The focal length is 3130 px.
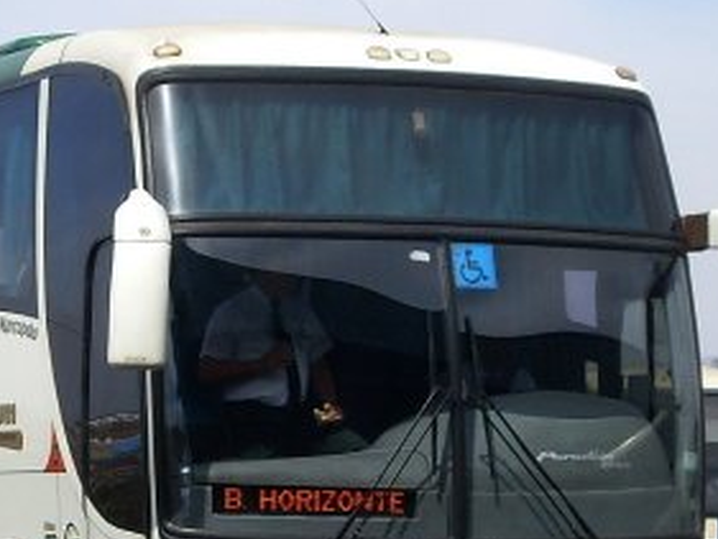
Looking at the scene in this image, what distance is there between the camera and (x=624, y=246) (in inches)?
544

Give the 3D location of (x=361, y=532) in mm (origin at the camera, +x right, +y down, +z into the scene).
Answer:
(12, 1090, 12974)

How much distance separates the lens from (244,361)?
517 inches

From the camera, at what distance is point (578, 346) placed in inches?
535

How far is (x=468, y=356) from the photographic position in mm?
13333

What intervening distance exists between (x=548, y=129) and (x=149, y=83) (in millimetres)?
1802

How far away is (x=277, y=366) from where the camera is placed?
13.1m

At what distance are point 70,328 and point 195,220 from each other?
1.11 meters

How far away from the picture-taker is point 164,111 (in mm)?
13463

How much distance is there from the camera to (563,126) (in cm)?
1400

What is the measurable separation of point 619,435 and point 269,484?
5.25 feet

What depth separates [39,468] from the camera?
14.3 metres

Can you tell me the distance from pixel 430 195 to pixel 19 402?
7.67 ft

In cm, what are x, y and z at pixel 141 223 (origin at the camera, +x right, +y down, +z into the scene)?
(-88, -19, 1267)

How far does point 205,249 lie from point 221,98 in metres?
0.75

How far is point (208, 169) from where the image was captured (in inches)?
526

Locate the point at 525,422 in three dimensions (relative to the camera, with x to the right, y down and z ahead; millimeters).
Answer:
(705, 651, 13352)

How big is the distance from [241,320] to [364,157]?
3.16ft
